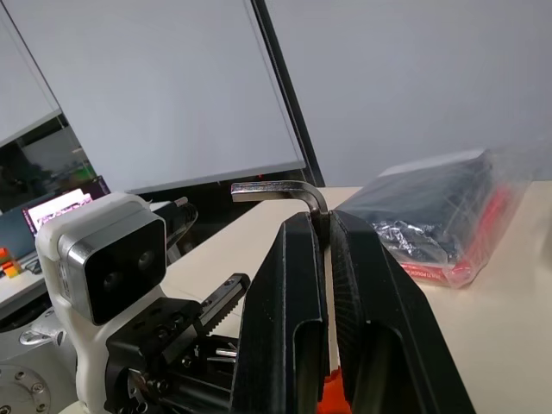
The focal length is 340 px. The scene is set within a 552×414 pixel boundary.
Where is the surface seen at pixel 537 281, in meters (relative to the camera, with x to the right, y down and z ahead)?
(0.241, 0.068, 0.308)

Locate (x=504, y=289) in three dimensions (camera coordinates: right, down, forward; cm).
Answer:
(21.5, 7.7, 31.4)

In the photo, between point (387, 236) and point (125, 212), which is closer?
point (125, 212)

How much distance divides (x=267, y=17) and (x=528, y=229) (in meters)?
0.861

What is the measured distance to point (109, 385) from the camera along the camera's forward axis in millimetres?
151

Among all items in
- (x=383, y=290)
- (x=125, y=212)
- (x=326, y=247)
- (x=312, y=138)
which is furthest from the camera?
(x=312, y=138)

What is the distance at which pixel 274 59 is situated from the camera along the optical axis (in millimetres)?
1013

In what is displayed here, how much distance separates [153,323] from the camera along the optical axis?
15.5 cm

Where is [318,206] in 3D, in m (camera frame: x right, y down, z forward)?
(0.013, 0.000, 0.098)

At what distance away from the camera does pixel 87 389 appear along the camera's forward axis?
0.490 ft

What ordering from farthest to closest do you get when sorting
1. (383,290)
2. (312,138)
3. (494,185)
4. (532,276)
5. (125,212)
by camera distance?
1. (312,138)
2. (494,185)
3. (532,276)
4. (125,212)
5. (383,290)

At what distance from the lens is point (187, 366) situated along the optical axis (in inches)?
5.88

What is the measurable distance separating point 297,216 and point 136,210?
0.275 ft

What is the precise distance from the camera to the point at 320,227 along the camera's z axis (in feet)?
0.321

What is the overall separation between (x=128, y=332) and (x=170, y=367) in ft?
0.083

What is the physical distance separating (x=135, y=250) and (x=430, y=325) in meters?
0.120

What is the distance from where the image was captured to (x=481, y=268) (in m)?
0.342

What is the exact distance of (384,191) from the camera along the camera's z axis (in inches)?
19.12

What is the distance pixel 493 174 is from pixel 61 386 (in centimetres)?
52.0

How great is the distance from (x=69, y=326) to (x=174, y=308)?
4.5cm

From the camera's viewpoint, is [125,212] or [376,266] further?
[125,212]

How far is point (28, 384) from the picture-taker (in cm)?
18.1

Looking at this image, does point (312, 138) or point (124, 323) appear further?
point (312, 138)
